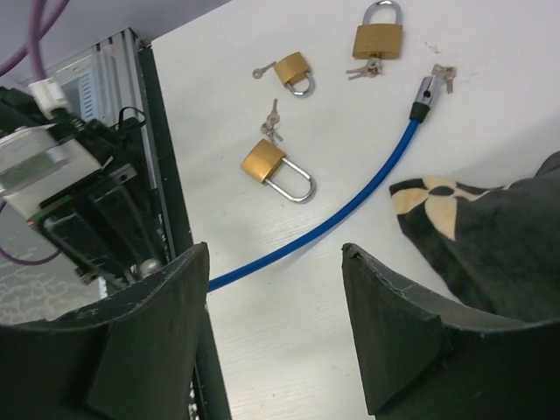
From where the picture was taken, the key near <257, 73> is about 563 mm away.
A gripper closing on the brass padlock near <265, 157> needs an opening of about 45 mm.
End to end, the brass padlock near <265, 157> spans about 112 mm.
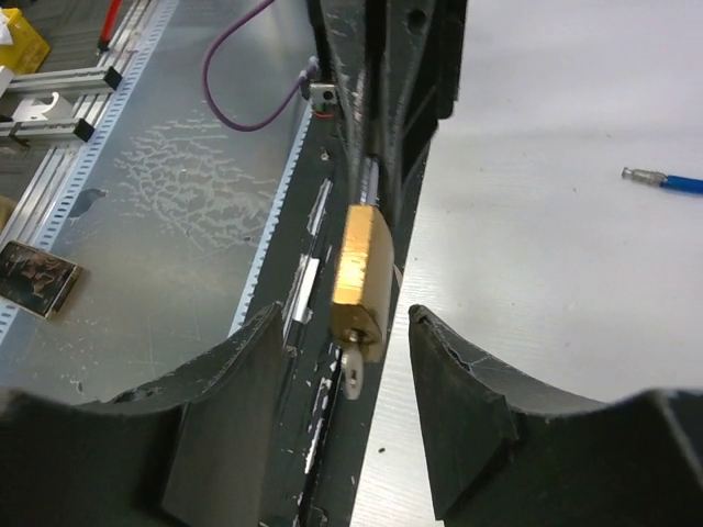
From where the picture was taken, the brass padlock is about 135 mm away.
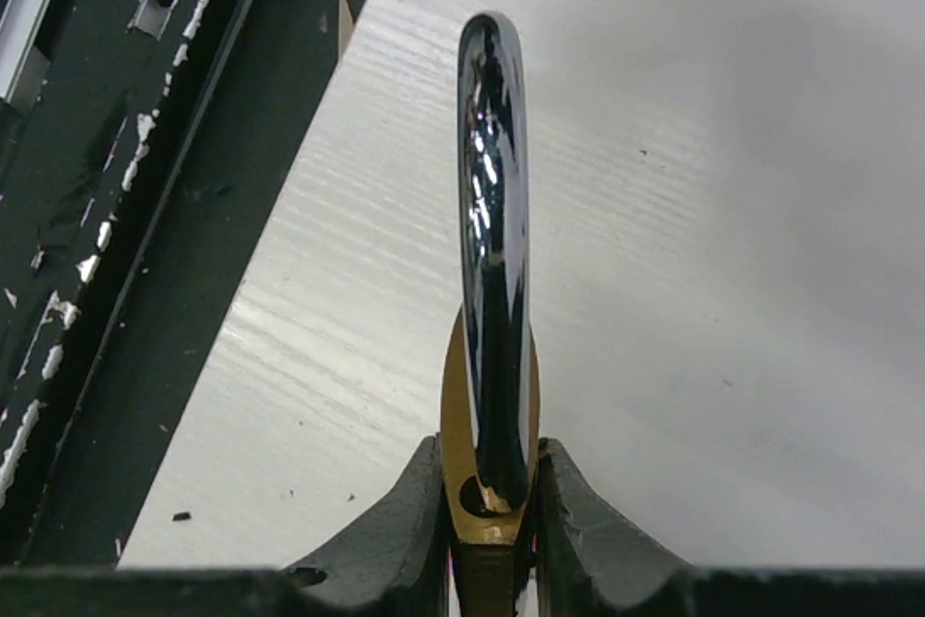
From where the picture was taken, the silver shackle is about 77 mm away.
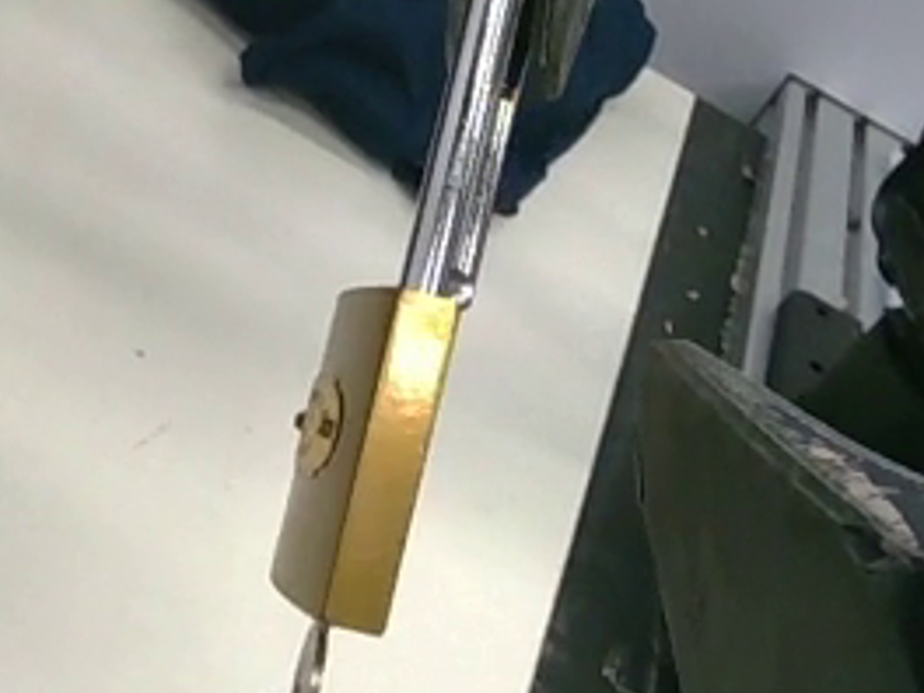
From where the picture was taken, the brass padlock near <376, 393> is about 175 mm away.
